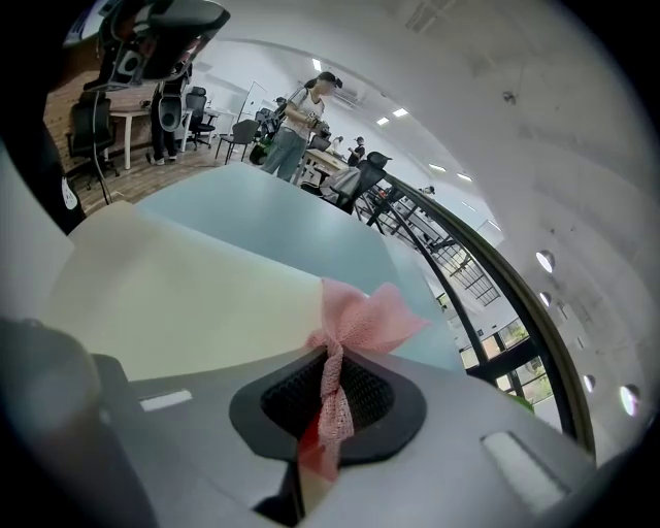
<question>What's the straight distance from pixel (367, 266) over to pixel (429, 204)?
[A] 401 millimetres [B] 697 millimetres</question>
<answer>B</answer>
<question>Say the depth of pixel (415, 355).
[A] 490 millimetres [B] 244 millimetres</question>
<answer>B</answer>
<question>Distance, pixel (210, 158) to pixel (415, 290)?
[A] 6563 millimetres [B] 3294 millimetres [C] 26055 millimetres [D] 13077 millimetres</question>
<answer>B</answer>
